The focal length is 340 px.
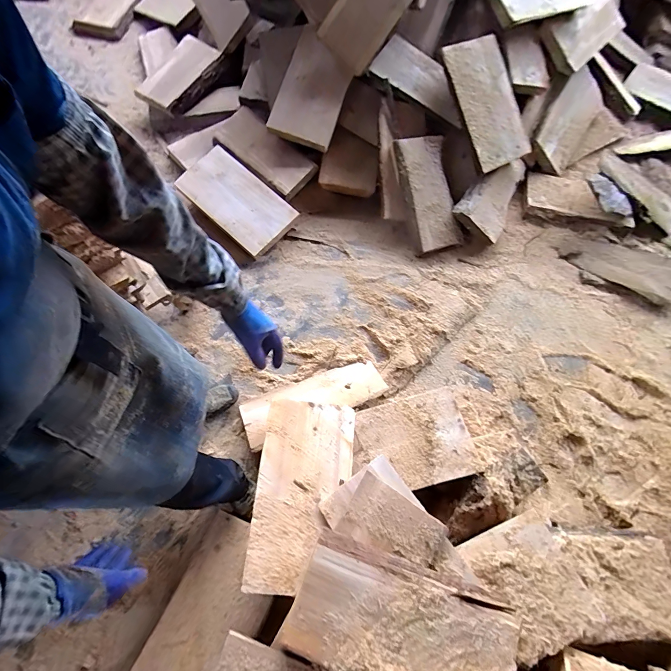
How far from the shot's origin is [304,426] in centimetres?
106.8

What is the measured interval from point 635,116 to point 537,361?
115.2 centimetres

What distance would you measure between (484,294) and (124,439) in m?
1.344

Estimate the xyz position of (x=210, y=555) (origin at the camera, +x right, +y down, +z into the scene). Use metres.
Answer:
(-0.378, 0.668, 1.025)

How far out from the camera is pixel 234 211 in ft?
4.923

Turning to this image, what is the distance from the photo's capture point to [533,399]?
1263 mm

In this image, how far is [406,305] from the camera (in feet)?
4.665

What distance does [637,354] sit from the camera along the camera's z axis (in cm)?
130.1

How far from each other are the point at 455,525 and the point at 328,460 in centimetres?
43.2

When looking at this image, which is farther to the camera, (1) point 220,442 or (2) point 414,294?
(2) point 414,294

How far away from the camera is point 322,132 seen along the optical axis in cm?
150.5

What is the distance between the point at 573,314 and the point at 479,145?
0.790m

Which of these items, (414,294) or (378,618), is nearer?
(378,618)

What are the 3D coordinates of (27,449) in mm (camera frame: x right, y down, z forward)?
(-337, 124, 369)

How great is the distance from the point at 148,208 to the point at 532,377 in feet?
4.455

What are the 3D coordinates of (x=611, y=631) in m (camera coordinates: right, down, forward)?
(0.725, 0.778, 0.890)

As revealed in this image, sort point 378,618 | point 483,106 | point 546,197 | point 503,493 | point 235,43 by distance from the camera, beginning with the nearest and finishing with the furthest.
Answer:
point 378,618 < point 503,493 < point 483,106 < point 546,197 < point 235,43

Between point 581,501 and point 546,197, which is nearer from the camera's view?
point 581,501

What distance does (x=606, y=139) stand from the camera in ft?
4.962

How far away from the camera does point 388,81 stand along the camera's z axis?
4.499ft

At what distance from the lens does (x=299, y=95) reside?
1.514 metres

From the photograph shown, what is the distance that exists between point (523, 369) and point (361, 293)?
0.702m

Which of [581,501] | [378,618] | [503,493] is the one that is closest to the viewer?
[378,618]
